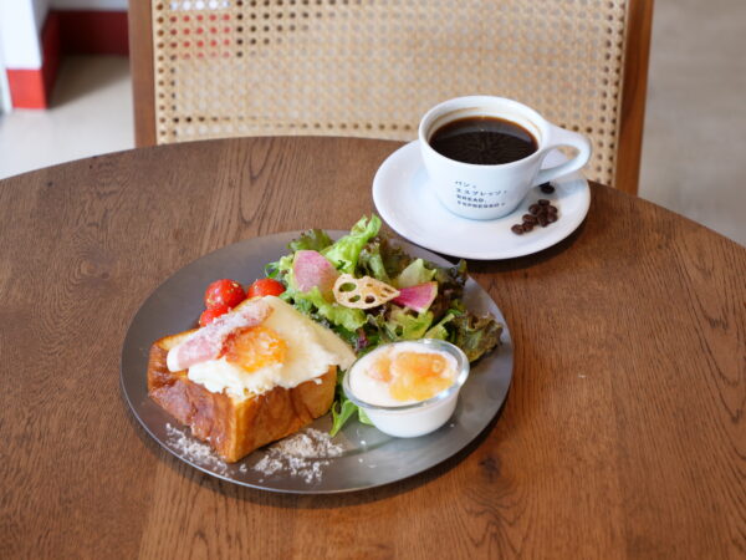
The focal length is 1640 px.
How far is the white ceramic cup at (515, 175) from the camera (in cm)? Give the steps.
Endpoints: (420, 153), (591, 153)
Actual size ~ 12.1 cm
Size in the image = 591 - 420 = 171 px
Distance from the camera = focal length * actual size / size in the image = 1640 * 12.1 / 171 = 116.0 cm
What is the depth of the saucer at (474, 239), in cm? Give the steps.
Endpoints: (371, 182), (581, 224)
Actual size ~ 15.4 cm
Size in the image = sqrt((581 - 371)**2 + (224 - 182)**2) = 214 px
Distance from the camera = focal length * actual size / size in the image = 1640 * 15.4 / 214 = 118.0 cm
